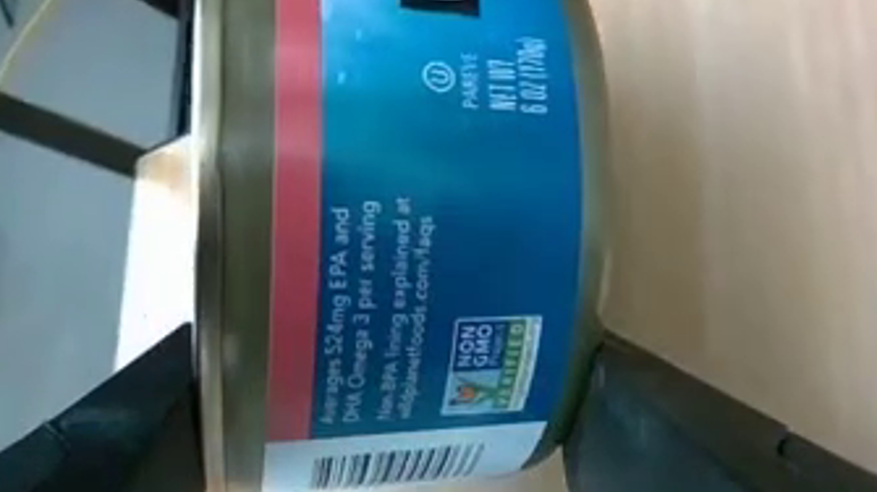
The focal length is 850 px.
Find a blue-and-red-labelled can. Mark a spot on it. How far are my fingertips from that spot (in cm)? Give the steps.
Where the fingertips would meet: at (397, 353), depth ≈ 11.0 cm
Blue-and-red-labelled can: at (401, 105), depth ≈ 8.0 cm
Forward = object depth − fingertip depth = 8.0 − 11.0 = -3.0 cm
Right of the fingertips ≈ -0.2 cm
Down from the fingertips ≈ -2.8 cm
Total distance = √(forward² + right² + down²) = √((-3.0)² + (-0.2)² + (-2.8)²) = 4.1 cm
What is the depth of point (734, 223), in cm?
12.5
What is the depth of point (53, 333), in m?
2.055
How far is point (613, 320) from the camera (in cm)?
13.4
